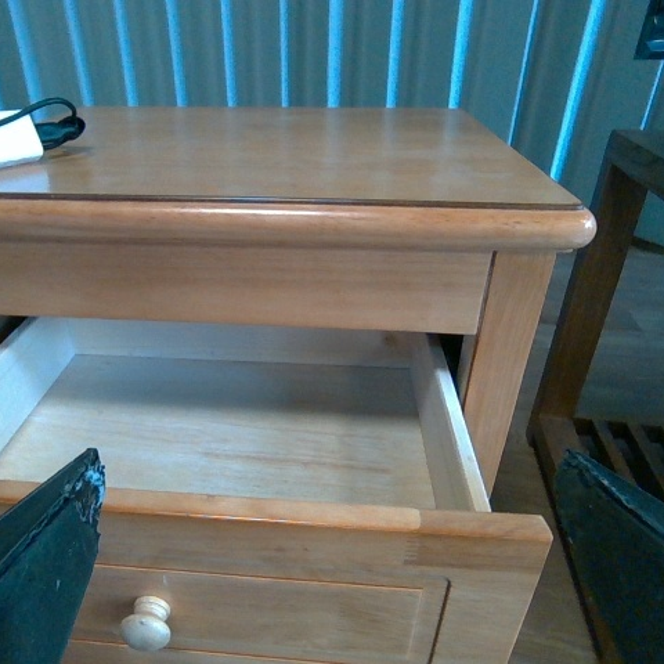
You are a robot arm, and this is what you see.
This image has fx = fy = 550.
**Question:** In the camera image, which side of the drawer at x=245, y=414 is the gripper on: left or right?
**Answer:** right

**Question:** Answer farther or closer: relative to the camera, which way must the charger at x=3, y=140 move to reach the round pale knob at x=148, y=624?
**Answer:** closer

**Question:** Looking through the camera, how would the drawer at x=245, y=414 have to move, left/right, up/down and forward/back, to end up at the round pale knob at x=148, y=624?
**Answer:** left: 1.4 in, down: 2.9 in and back: 8.0 in

